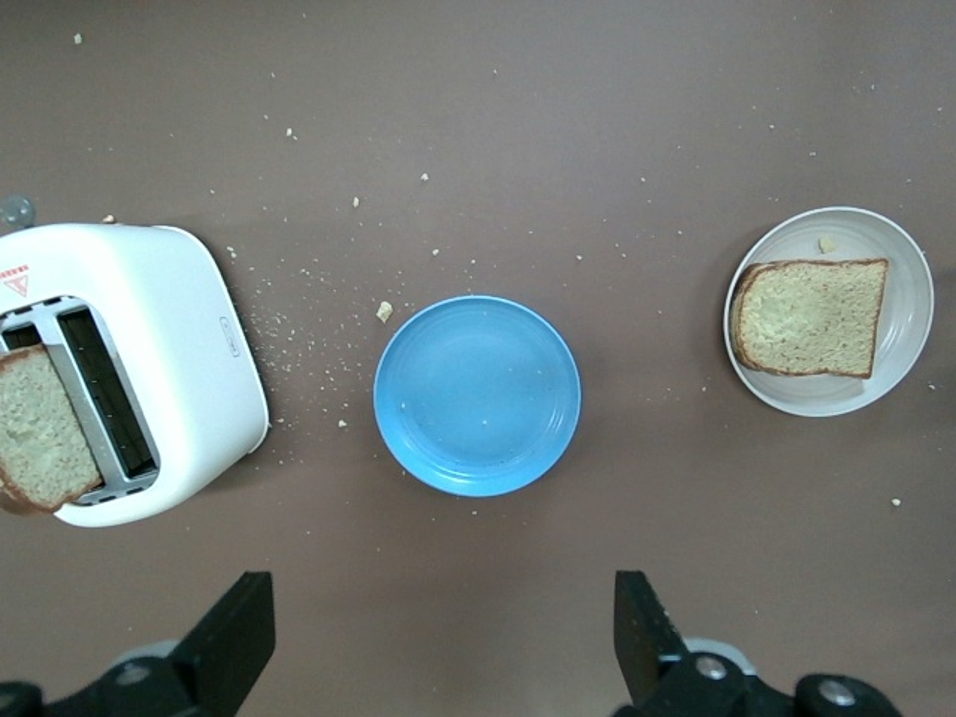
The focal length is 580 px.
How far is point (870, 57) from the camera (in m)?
0.52
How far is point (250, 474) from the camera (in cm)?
59.1
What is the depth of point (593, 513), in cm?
59.8
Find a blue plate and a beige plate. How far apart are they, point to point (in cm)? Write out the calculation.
Blue plate: pixel (475, 395), depth ≈ 57.1 cm
Beige plate: pixel (904, 300), depth ≈ 54.2 cm
Offset in the image plane ≈ 41.5 cm
Depth offset = 57.1 − 54.2 = 2.9 cm
Straight-line distance = √(offset in the image plane² + depth offset²) = √(41.5² + 2.9²) = 41.6 cm
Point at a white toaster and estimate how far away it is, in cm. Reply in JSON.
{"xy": [181, 344], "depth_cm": 44.1}
